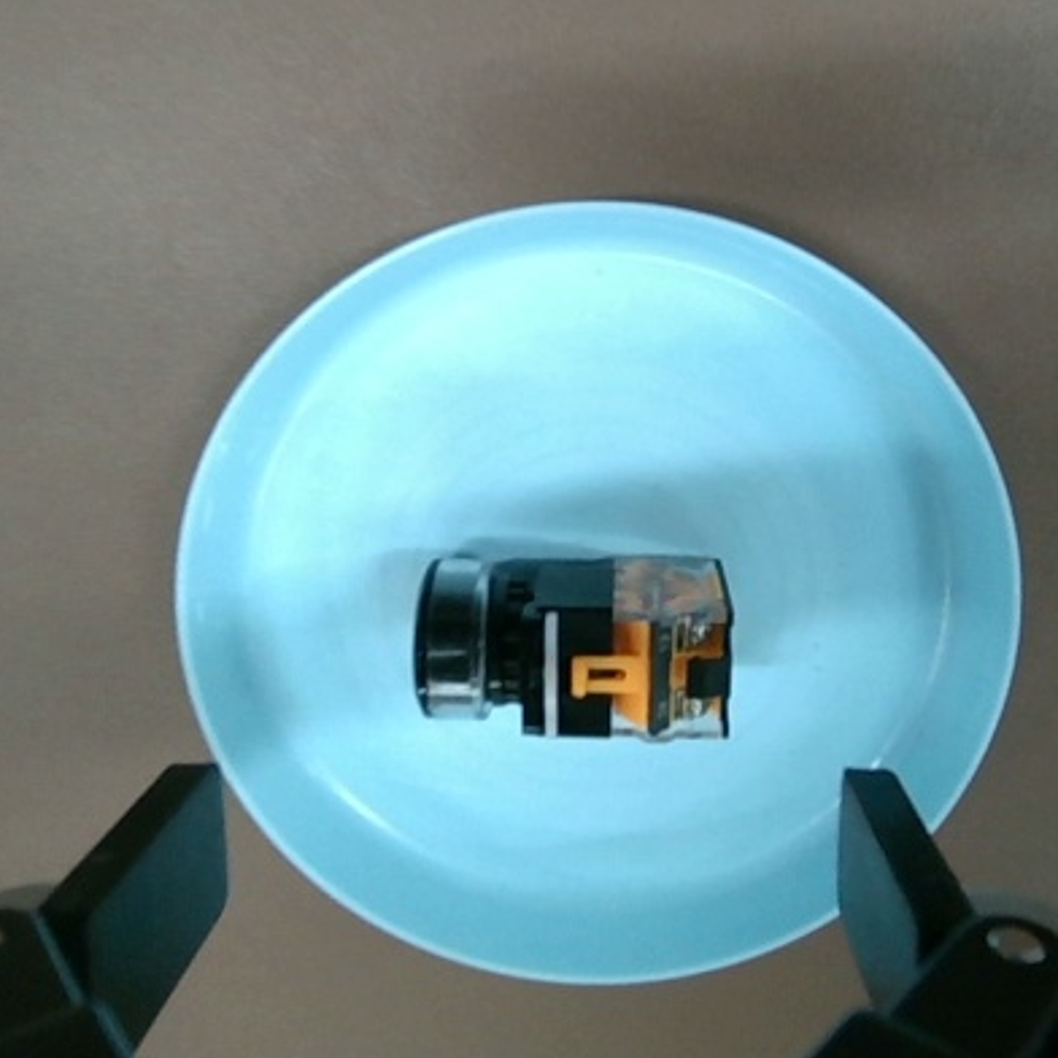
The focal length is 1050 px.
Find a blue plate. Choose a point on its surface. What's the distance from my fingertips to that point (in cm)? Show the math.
Where the fingertips would meet: pixel (531, 825), depth ≈ 16.4 cm
Blue plate: pixel (568, 376), depth ≈ 22.9 cm
Forward = object depth − fingertip depth = 22.9 − 16.4 = 6.5 cm
Right of the fingertips ≈ 0.4 cm
Down from the fingertips ≈ -7.4 cm
Distance = √(forward² + right² + down²) = √(6.5² + 0.4² + (-7.4)²) = 9.9 cm
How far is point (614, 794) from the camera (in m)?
0.26
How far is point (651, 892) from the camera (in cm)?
26.0
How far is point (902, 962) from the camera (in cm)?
11.8
